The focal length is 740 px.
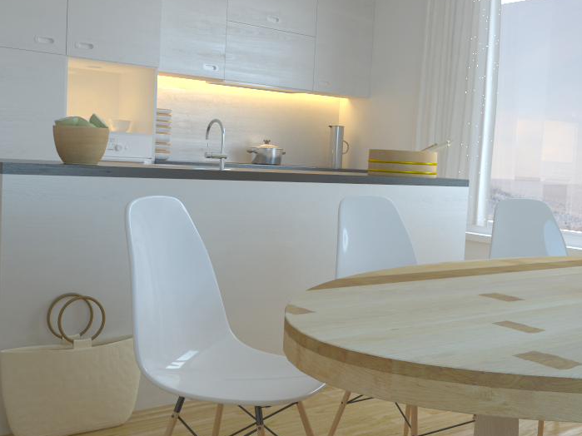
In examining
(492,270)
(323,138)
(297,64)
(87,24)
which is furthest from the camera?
(323,138)

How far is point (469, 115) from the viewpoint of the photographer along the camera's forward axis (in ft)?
16.9

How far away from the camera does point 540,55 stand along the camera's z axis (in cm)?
487

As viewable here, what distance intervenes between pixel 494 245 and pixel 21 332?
180 cm

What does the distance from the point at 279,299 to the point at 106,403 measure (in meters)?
0.90

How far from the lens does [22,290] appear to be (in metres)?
2.62

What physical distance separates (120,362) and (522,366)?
192 cm

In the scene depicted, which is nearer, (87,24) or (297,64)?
(87,24)

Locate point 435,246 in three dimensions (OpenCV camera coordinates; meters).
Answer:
(0.76, 0.15, 3.85)

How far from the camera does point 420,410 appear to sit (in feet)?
9.98

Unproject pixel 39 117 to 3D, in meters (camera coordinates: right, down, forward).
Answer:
(-1.46, -0.59, 4.38)

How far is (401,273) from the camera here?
76.8 inches

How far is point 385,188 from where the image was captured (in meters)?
3.59

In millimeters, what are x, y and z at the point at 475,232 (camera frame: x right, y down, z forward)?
(1338, 106, 5294)

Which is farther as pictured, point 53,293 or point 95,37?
point 95,37

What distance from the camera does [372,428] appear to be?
111 inches

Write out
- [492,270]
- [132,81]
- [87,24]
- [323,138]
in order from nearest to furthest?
[492,270], [87,24], [132,81], [323,138]

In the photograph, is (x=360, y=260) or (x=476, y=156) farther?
(x=476, y=156)

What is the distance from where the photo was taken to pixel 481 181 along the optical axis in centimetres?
507

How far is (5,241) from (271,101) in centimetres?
369

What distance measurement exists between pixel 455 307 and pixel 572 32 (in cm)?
375

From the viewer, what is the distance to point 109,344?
8.81 feet

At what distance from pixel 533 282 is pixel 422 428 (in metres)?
1.14
